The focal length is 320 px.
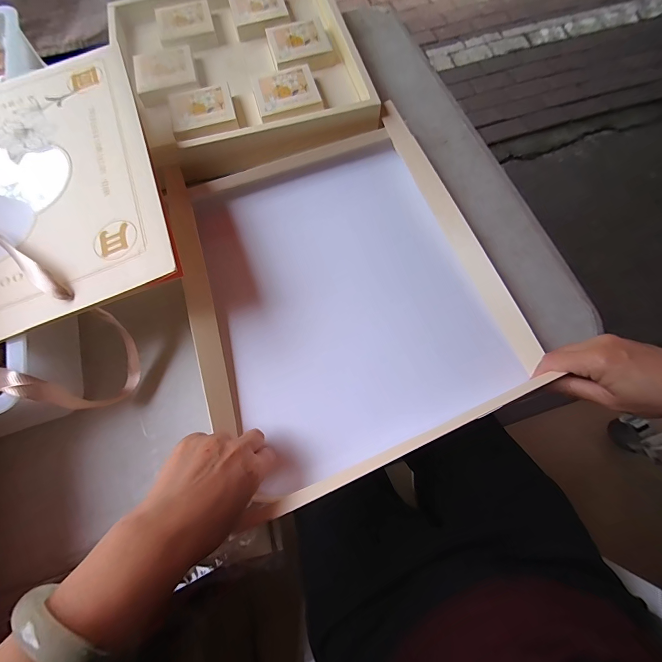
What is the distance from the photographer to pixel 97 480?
0.343 meters

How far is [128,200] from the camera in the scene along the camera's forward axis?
1.075 ft

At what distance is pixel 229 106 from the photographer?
0.440 meters

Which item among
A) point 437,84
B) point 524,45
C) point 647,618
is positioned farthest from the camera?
point 524,45

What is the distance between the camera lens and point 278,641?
892mm

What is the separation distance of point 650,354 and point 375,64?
57.6 cm

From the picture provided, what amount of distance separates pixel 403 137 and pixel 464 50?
6.466 feet

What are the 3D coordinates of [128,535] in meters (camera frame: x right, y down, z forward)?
(-0.123, 0.124, 0.196)

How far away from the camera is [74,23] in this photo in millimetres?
1611

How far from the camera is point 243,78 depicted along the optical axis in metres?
0.484

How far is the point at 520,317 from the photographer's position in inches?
13.94

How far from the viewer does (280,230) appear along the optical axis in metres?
0.442

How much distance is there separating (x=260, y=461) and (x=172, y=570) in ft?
0.316

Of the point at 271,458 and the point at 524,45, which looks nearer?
the point at 271,458

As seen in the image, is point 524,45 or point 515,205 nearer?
point 515,205

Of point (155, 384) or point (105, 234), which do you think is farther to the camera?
point (155, 384)

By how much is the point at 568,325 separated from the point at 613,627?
11.68 inches

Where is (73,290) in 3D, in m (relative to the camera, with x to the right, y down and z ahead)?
(-0.237, -0.037, 0.298)

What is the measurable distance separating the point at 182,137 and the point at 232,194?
0.312 feet

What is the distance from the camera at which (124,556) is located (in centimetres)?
18.8

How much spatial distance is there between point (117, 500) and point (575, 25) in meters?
2.941

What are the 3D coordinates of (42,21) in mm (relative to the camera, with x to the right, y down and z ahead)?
(-1393, -1495, 1566)

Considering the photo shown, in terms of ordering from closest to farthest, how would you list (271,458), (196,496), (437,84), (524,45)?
(196,496) < (271,458) < (437,84) < (524,45)
